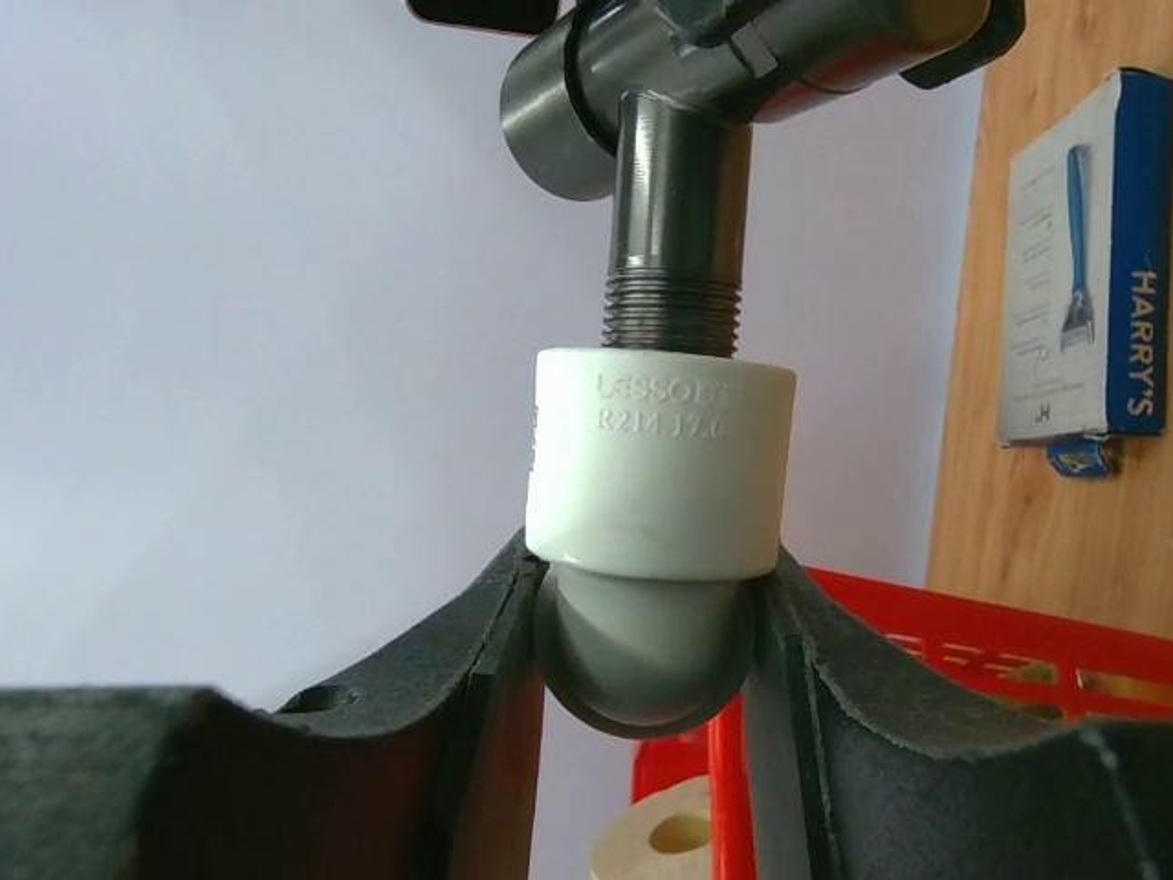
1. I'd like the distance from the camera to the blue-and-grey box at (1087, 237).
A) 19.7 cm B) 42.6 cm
B
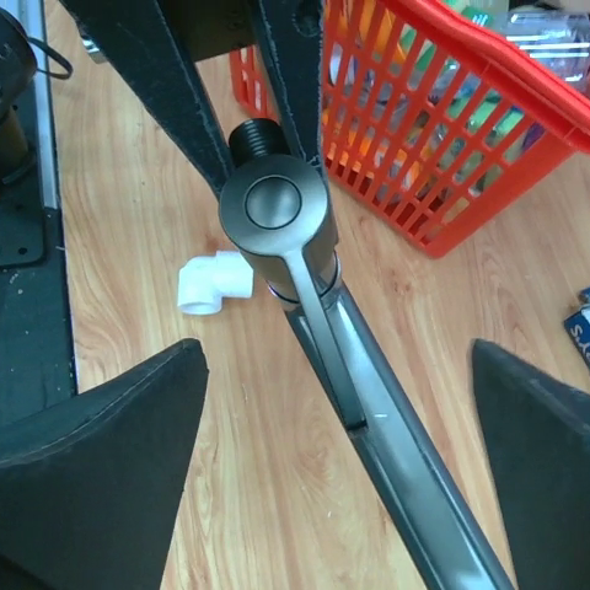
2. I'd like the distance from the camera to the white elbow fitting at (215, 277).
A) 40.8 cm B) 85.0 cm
A
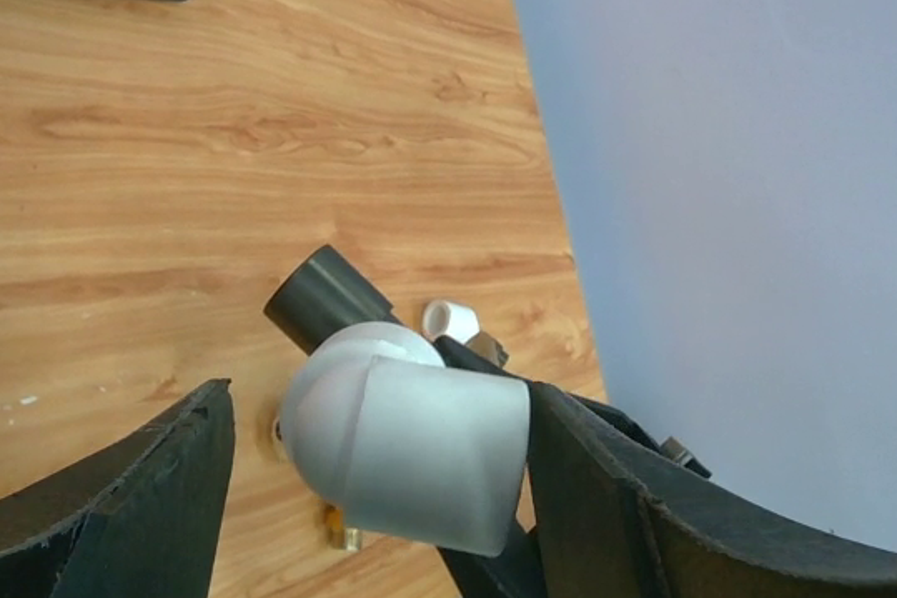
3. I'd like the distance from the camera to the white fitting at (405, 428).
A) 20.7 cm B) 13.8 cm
B
